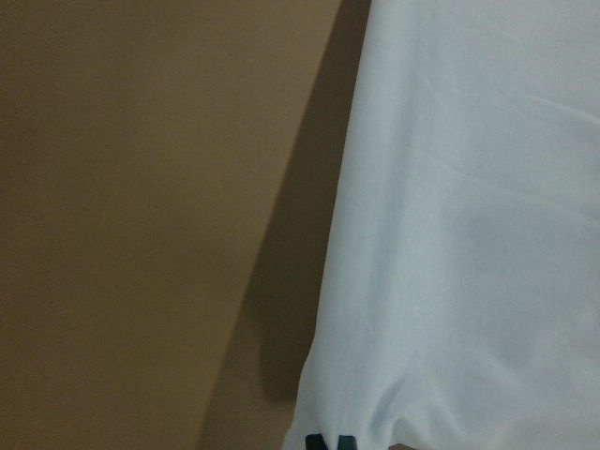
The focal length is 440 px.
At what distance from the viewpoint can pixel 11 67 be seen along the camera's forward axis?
196 mm

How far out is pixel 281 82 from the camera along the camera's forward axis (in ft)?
0.70

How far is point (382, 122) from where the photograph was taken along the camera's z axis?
0.699ft

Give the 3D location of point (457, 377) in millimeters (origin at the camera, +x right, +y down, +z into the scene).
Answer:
(76, 73, 211)

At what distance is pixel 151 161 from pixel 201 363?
9.6cm

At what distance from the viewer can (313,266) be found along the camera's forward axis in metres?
0.21

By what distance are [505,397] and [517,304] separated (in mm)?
46

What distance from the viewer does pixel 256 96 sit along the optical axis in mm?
212

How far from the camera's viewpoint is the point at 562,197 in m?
0.23

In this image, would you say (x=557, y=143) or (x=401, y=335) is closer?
(x=401, y=335)

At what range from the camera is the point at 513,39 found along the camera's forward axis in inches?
9.18

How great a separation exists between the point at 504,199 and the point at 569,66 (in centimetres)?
8.5

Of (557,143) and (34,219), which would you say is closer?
(34,219)

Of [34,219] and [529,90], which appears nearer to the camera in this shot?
[34,219]

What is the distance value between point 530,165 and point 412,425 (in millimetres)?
144

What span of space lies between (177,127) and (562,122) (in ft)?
0.66

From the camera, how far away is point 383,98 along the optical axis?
0.21 metres

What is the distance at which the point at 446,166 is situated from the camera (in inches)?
8.72

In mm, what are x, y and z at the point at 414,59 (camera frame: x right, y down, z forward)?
(58, -86, 223)

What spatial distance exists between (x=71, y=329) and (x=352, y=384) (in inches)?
4.93

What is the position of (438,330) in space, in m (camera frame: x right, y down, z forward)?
(0.067, 0.050, 0.213)
